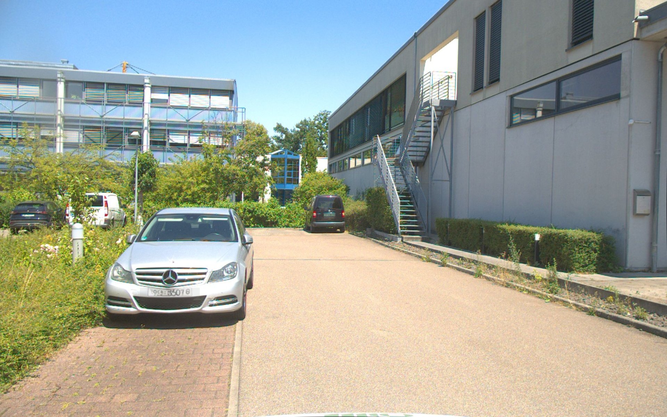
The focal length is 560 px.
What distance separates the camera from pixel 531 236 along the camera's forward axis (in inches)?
534

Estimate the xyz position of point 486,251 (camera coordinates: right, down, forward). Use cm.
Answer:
(429, 129, 1633)

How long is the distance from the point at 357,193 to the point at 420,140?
11644 millimetres

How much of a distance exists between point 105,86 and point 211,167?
1405 cm

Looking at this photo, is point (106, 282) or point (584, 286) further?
point (584, 286)

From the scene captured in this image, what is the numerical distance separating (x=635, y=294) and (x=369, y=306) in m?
4.14

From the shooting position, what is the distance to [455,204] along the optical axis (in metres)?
22.0

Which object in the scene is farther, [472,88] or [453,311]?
[472,88]

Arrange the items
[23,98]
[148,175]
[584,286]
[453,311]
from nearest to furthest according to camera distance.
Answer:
[453,311] < [584,286] < [148,175] < [23,98]

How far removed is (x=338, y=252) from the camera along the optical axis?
18557 millimetres

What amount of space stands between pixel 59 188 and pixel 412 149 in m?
20.8

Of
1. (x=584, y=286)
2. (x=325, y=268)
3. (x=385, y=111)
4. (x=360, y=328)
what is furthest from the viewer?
(x=385, y=111)

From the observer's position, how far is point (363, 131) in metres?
40.8

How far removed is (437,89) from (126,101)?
25342 millimetres

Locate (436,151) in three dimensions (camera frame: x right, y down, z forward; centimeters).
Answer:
(424, -222, 2435)

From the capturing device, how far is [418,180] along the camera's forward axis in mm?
26891

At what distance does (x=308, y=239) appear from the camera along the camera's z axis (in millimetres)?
24459

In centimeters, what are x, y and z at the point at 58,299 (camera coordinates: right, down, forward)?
(-334, 107, 668)

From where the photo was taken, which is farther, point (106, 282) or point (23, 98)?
point (23, 98)

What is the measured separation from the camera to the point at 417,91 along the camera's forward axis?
23.5 m

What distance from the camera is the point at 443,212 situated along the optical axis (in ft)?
76.8

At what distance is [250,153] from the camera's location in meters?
34.9

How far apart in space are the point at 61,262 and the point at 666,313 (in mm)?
8859
